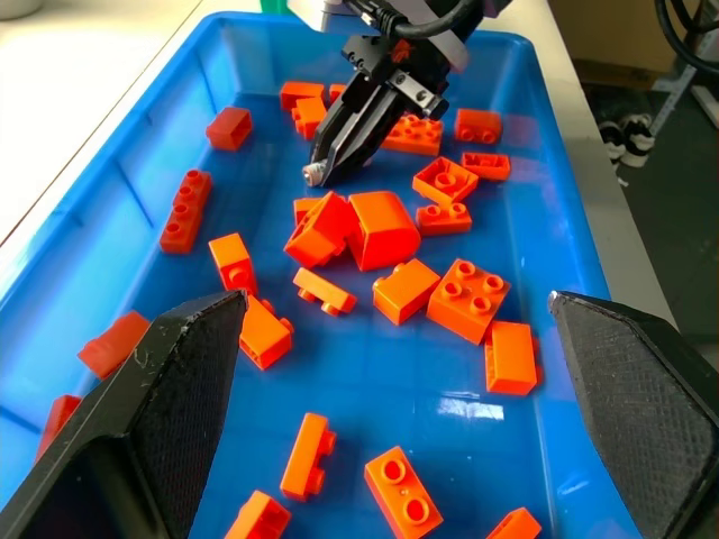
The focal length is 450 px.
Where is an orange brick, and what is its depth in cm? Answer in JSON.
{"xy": [408, 508], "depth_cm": 15.0}
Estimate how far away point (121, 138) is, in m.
0.212
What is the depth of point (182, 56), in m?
0.266
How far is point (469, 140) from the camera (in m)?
0.306
